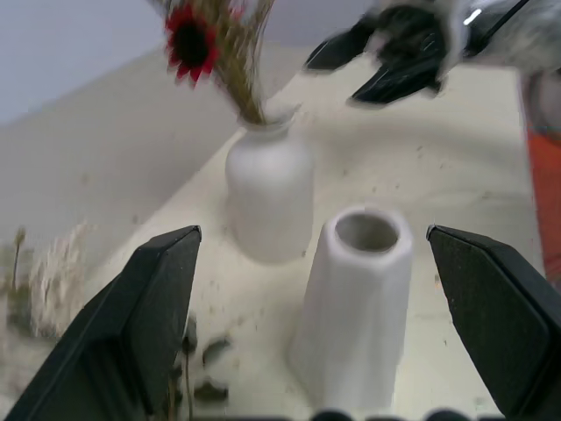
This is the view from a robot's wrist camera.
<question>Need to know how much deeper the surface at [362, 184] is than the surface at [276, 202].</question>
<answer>About 132 mm</answer>
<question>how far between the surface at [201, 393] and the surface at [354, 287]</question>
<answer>About 154 mm</answer>
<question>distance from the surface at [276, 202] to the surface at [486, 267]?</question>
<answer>About 212 mm</answer>
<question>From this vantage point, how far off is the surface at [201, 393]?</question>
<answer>About 245 mm</answer>
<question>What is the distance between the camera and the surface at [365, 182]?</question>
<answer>About 415 mm</answer>
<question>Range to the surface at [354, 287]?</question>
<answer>About 166 mm</answer>
